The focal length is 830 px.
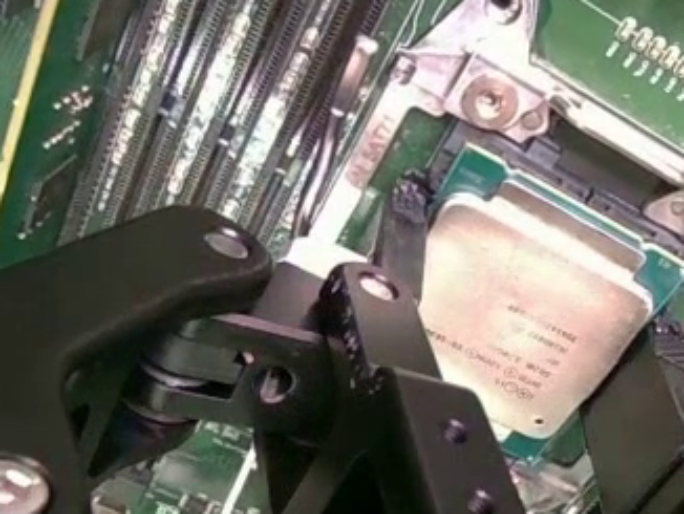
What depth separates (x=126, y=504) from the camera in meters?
0.192

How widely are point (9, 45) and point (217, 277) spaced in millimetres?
68

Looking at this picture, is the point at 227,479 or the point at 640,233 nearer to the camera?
the point at 640,233

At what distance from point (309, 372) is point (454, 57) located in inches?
2.23

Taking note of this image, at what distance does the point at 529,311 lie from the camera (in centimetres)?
14.2

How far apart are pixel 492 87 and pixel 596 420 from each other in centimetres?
6.2

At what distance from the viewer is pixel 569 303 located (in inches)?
5.53

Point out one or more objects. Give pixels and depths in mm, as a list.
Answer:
- cpu (540, 317): 143 mm

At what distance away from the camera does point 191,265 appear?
10.1cm

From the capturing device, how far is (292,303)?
0.377ft

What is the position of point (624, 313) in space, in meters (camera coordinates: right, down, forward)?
(0.049, 0.010, 0.140)

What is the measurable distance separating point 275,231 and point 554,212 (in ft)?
0.161

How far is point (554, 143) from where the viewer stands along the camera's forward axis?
13.6 centimetres

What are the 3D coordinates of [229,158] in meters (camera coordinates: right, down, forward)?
(-0.018, -0.016, 0.146)

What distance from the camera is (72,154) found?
14.1 centimetres

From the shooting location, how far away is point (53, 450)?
0.228ft

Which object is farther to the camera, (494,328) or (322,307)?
(494,328)

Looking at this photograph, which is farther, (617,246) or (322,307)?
(617,246)
